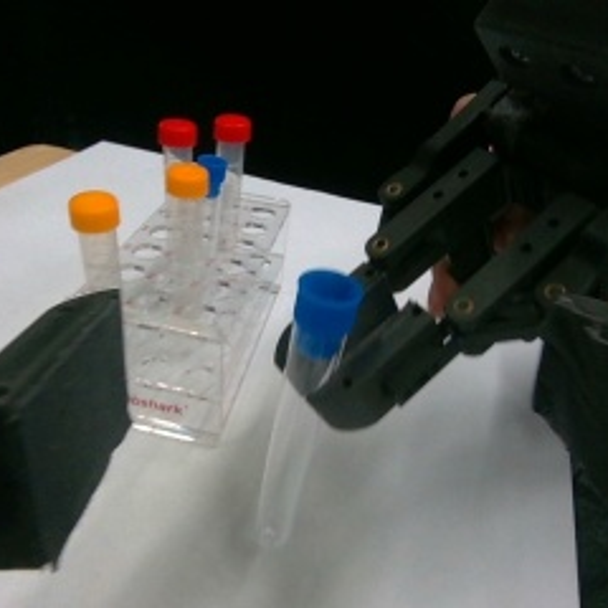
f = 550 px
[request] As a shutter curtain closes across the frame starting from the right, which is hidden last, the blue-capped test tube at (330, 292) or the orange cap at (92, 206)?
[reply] the orange cap
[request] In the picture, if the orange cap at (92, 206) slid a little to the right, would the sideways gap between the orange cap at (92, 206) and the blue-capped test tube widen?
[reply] no
